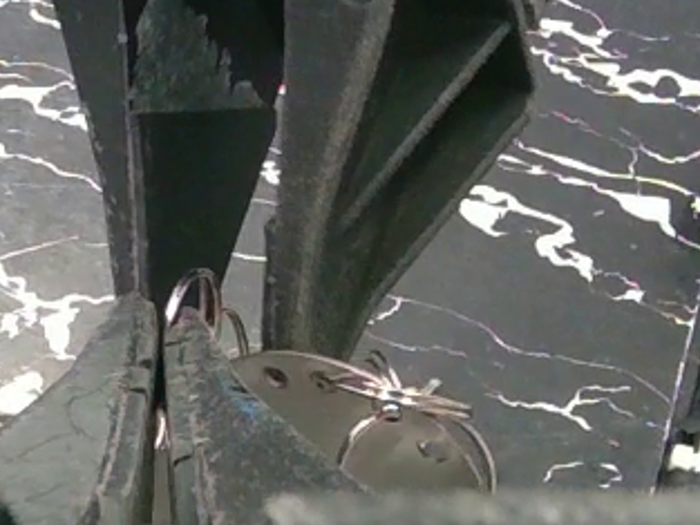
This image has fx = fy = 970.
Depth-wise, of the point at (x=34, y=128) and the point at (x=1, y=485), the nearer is the point at (x=1, y=485).
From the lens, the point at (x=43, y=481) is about 77 millimetres away.
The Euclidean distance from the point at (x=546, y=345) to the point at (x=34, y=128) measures 217 millimetres.
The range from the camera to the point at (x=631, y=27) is 464 millimetres.
